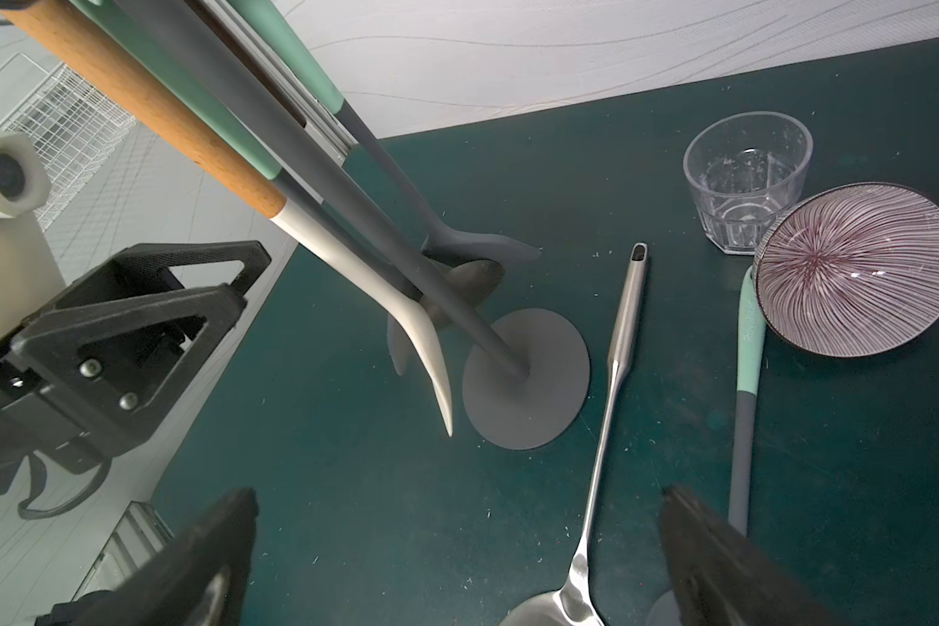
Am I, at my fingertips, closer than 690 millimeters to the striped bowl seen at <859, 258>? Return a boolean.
True
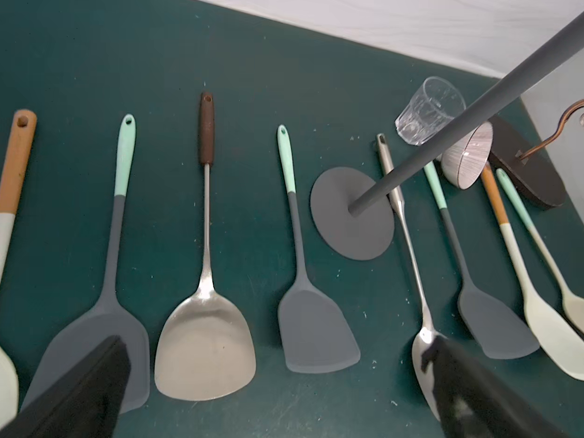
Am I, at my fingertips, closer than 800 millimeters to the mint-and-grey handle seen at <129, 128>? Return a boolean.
True
